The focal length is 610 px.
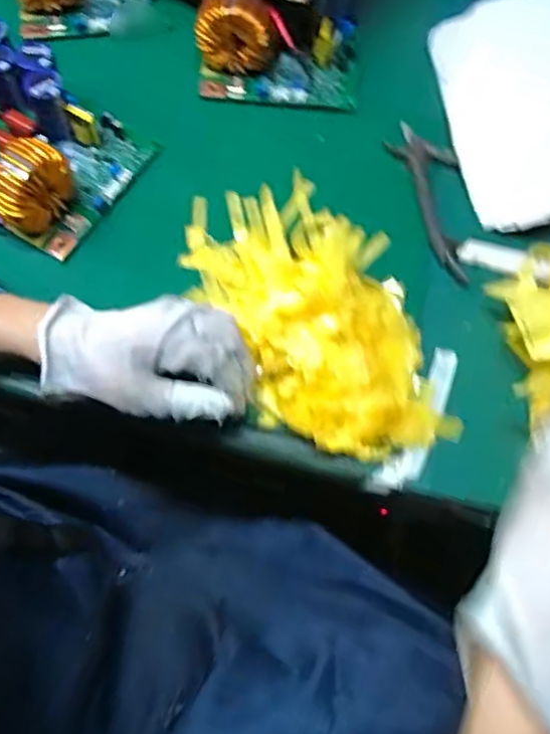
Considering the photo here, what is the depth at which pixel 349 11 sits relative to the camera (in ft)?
1.812

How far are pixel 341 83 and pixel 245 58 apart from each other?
88mm

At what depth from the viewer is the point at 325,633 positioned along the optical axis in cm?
46.3

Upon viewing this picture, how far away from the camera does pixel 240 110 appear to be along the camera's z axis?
53.9cm

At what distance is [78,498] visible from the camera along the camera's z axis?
0.505 metres

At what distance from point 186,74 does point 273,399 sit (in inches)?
12.68

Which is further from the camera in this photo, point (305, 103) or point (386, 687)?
point (305, 103)

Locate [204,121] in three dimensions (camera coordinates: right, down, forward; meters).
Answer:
(-0.063, -0.216, 0.538)

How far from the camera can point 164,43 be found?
56.4 cm

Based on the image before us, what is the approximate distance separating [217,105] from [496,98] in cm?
27.2

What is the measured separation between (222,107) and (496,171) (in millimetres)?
291

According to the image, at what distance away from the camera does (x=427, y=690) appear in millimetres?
415

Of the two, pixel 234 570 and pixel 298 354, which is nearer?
pixel 298 354

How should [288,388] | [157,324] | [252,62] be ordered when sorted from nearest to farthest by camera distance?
[157,324]
[288,388]
[252,62]

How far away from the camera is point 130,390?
1.248 ft

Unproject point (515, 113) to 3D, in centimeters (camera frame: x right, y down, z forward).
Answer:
(23.0, -24.4, 60.7)

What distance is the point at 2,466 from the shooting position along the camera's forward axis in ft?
1.591

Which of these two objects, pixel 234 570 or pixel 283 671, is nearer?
pixel 283 671

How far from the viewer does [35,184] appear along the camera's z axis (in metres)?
0.430

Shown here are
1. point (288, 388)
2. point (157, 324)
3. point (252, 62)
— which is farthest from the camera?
point (252, 62)

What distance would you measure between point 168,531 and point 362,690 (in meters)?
0.230

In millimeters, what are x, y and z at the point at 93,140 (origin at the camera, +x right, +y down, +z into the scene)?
(-152, -188, 500)

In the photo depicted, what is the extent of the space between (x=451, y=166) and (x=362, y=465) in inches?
10.50
